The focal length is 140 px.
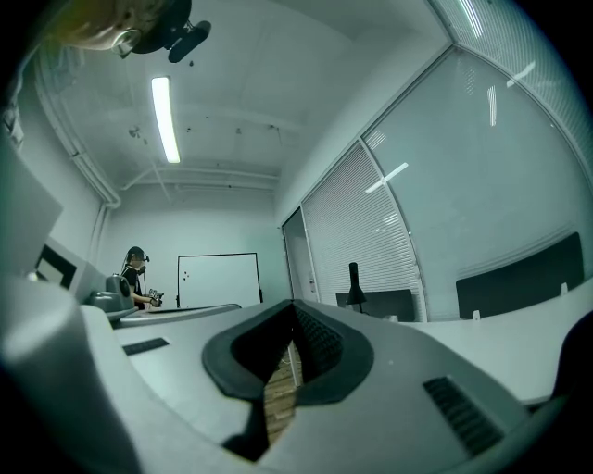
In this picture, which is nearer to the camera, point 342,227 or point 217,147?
point 342,227

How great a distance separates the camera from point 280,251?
9.060 feet

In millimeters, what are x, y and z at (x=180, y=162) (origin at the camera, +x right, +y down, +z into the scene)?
(-2291, -1420, 2086)

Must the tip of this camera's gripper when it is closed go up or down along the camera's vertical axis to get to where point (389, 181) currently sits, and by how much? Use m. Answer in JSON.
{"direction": "up", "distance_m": 0.466}

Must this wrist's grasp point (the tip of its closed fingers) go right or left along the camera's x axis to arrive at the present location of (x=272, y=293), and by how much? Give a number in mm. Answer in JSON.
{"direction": "left", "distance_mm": 436}

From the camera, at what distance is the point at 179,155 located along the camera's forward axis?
139.4 cm

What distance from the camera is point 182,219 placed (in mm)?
2299

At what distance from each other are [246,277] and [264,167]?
225.8 centimetres

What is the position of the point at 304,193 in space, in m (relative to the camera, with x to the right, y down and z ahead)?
(0.107, -0.617, 2.013)

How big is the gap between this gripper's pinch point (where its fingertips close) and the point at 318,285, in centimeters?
179.0

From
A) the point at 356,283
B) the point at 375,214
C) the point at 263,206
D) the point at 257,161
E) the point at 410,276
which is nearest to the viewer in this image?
the point at 356,283

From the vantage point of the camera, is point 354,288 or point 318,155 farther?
point 318,155

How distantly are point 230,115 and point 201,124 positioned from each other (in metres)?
0.539

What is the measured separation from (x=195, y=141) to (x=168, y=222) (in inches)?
63.94

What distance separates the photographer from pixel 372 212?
1098 millimetres

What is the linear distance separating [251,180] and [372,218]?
2647 millimetres

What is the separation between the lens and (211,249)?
2.334 meters

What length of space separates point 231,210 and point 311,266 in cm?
201.3

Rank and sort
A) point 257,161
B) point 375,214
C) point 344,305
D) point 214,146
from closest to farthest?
point 375,214
point 344,305
point 214,146
point 257,161

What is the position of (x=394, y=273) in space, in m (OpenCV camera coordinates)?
(0.731, 0.293, 0.911)

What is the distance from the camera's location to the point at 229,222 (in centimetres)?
262.2

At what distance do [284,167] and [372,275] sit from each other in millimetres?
2453

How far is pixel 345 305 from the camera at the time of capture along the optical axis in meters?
1.286

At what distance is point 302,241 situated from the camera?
2.415 metres

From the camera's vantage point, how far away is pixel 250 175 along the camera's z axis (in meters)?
2.670

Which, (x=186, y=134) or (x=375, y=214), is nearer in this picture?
(x=375, y=214)

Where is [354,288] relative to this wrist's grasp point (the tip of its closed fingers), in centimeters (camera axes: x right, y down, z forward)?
(32.5, 24.6, 61.1)
